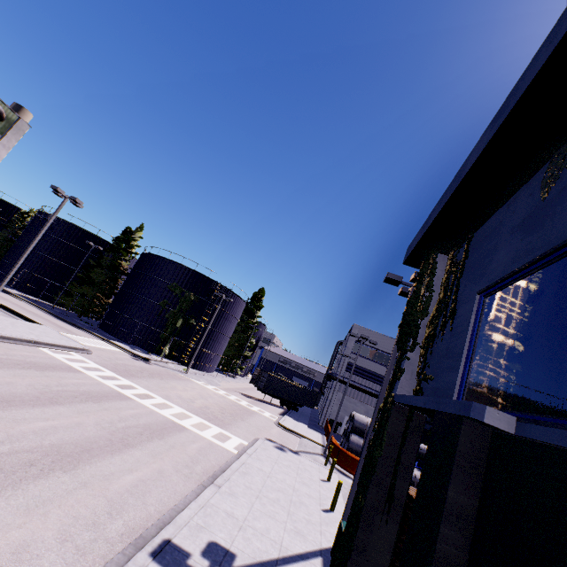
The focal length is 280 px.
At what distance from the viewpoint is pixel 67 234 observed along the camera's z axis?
4412 centimetres

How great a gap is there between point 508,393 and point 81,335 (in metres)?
34.3

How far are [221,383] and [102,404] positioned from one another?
26686 mm

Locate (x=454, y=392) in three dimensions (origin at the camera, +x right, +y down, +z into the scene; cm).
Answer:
(346, 222, 575)

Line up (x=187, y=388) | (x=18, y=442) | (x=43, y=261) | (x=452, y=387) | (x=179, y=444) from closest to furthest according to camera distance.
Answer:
(x=452, y=387), (x=18, y=442), (x=179, y=444), (x=187, y=388), (x=43, y=261)

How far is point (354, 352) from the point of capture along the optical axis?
41.8m

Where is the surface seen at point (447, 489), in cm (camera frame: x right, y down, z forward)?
(234, 293, 404)

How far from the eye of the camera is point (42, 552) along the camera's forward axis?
5.34 m

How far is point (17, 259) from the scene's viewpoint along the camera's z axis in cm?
4262

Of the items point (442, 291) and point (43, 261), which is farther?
point (43, 261)

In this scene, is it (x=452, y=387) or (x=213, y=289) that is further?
(x=213, y=289)

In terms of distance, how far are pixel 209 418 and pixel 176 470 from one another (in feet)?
29.6

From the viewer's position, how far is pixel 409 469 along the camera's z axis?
7.48 metres

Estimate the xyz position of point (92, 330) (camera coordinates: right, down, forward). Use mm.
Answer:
(-23149, 5747, 34375)

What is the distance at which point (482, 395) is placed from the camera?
16.4ft

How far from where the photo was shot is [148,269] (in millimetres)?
39781

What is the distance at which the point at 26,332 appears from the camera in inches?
760

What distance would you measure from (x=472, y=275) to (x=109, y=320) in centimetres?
4264

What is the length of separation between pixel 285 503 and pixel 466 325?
9.80 metres

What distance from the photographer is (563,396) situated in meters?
3.38

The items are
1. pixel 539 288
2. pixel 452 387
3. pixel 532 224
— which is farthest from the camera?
pixel 452 387

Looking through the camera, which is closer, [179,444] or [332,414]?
[179,444]

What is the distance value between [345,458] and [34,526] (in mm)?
19384
